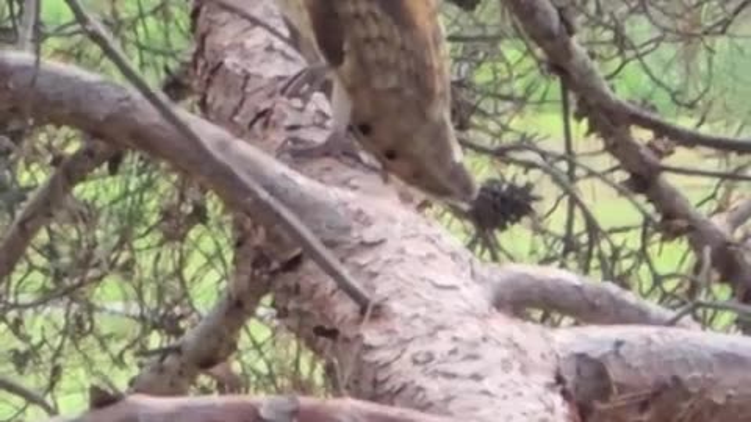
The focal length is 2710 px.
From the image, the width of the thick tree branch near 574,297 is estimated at 3 centimetres.
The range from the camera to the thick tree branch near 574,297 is 176 centimetres.
